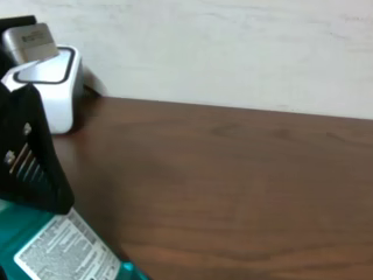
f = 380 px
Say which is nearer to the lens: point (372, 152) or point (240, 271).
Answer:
point (240, 271)
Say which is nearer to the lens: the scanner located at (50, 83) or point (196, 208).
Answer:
point (196, 208)
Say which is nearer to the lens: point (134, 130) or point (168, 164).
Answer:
point (168, 164)
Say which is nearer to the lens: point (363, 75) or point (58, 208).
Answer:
point (58, 208)
